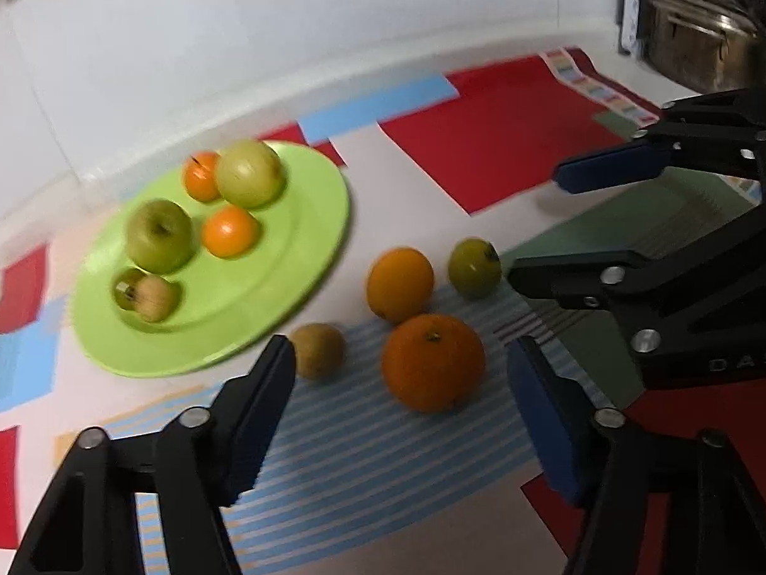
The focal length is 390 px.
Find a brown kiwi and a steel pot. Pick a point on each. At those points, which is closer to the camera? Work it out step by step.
Brown kiwi: pixel (317, 350), depth ≈ 15.9 cm
Steel pot: pixel (695, 46), depth ≈ 33.3 cm
Depths: 15.9 < 33.3
Closer to the camera: brown kiwi
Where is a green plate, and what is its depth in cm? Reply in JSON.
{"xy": [305, 248], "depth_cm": 21.7}
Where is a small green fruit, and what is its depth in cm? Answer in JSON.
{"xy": [474, 268], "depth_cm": 18.2}
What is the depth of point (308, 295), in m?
0.208
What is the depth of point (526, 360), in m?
0.102
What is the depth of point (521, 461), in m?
0.132
